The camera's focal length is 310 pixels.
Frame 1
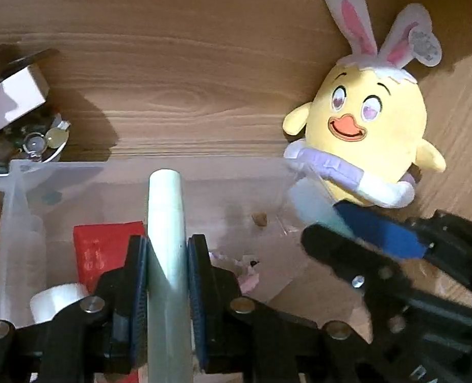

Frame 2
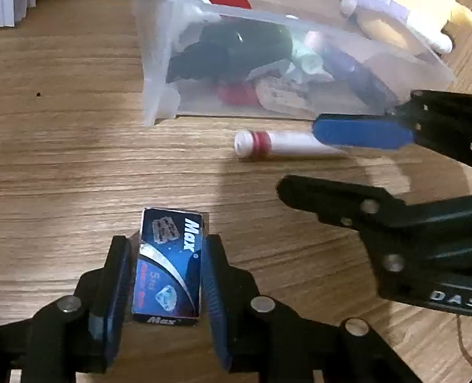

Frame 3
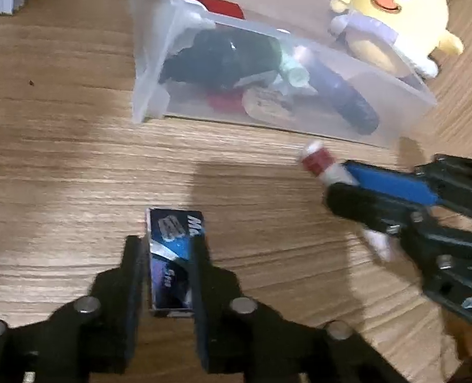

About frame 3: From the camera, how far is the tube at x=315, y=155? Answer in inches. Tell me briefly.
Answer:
Somewhere near 6 inches.
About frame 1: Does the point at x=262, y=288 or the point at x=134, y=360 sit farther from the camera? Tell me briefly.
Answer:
The point at x=262, y=288 is the more distant one.
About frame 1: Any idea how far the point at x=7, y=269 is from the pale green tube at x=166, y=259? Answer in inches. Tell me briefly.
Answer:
Just about 4 inches.
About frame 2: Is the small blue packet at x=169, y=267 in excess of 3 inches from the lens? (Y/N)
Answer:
Y
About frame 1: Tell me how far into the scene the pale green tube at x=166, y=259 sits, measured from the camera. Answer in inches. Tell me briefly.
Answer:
Its depth is about 4 inches.
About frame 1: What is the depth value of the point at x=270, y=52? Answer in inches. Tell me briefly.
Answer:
Estimated at 14 inches.
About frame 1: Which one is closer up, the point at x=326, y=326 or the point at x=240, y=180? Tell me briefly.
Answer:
The point at x=326, y=326 is in front.
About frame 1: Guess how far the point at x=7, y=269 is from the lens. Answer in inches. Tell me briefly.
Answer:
That's 5 inches.
